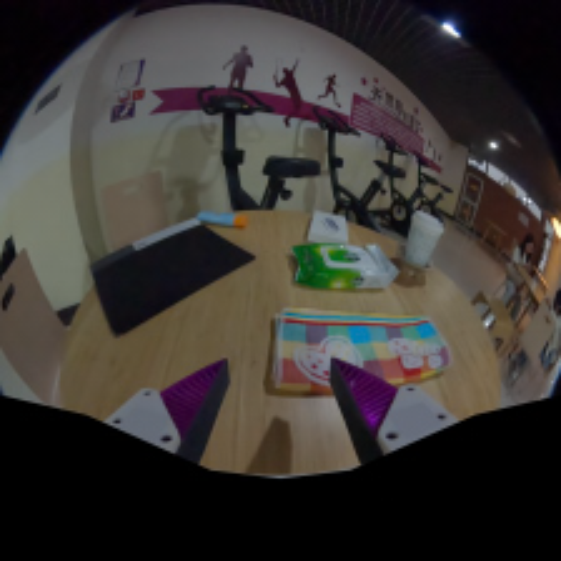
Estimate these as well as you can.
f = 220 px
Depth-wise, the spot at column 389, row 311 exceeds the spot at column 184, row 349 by one hundred ten millimetres.
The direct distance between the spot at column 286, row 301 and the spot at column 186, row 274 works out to one hundred ninety-four millimetres.
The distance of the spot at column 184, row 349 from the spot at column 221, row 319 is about seventy-seven millimetres.
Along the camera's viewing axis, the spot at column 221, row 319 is three hundred twenty-one millimetres out.
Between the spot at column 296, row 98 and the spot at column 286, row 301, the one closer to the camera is the spot at column 286, row 301.
